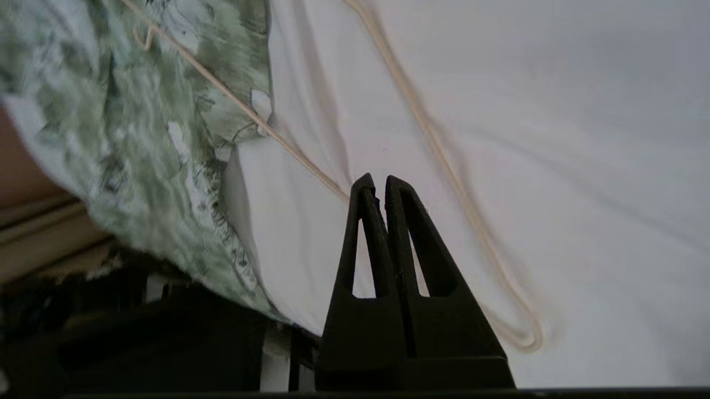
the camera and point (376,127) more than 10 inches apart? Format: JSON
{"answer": false}

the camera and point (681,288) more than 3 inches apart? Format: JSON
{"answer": true}

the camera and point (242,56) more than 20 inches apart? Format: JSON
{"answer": false}

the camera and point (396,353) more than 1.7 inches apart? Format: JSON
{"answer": true}

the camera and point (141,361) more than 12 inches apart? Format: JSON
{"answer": true}

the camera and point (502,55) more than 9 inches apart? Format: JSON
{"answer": false}

